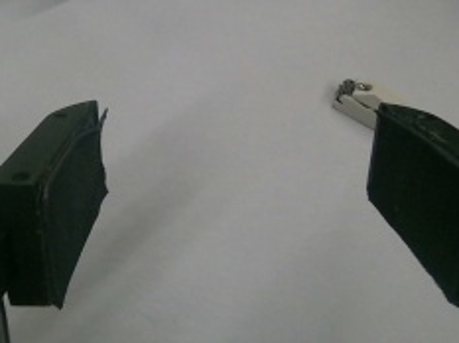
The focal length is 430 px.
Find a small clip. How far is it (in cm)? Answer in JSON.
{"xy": [361, 99], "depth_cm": 18.8}
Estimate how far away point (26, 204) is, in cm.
6.8
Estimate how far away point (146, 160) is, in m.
0.157
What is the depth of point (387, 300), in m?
0.157
